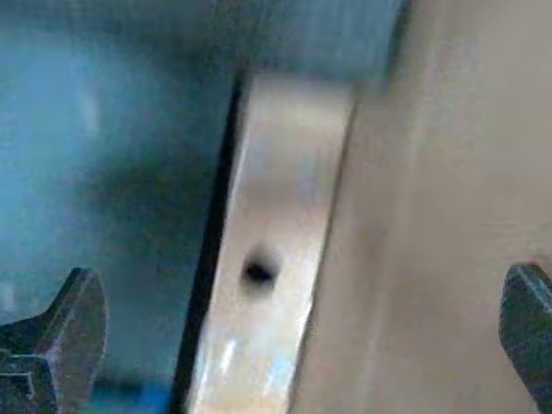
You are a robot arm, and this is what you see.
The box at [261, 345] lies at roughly 32 cm from the camera.
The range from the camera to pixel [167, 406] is 32 cm.
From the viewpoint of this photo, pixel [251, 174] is 30 cm away.
